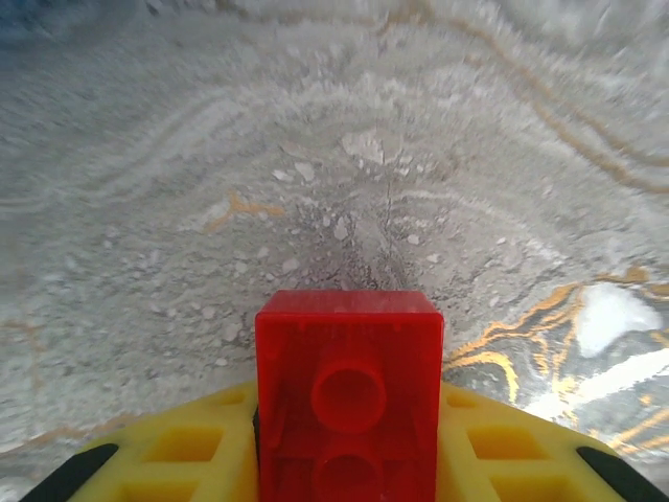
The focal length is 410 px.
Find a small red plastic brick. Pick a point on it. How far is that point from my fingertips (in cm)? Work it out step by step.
Where the fingertips would meet: at (345, 406), depth: about 9.3 cm
Small red plastic brick: at (349, 360), depth: about 6.8 cm
Forward = object depth - fingertip depth = 6.8 - 9.3 = -2.5 cm
Right of the fingertips: about 0.0 cm
Down from the fingertips: about -1.7 cm
Total distance = sqrt(forward^2 + right^2 + down^2) = sqrt((-2.5)^2 + 0.0^2 + (-1.7)^2) = 3.0 cm
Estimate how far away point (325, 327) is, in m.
0.073
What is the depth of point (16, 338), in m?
0.108
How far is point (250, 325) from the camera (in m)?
0.106
